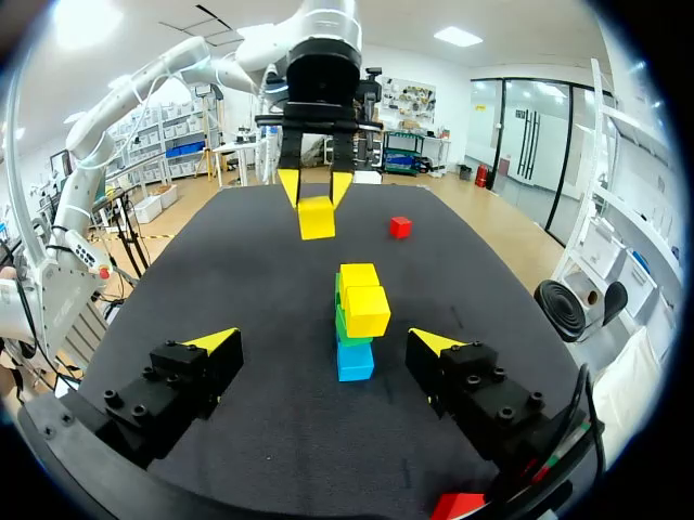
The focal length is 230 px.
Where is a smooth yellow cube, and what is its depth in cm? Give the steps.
Location: (355, 275)
Edge pixels: (340, 286), (379, 283)
Size in pixels = sqrt((379 - 340)**2 + (286 - 283)**2) = 39 px
Actual size ~ 3.3 cm
Distance = focal length * actual size / size in pixels = 230 * 3.3 / 39 = 19.5 cm
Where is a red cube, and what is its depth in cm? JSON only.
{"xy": [401, 226], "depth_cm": 41.6}
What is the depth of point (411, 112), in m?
3.746
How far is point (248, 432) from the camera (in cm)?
14.4
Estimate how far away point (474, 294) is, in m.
0.296
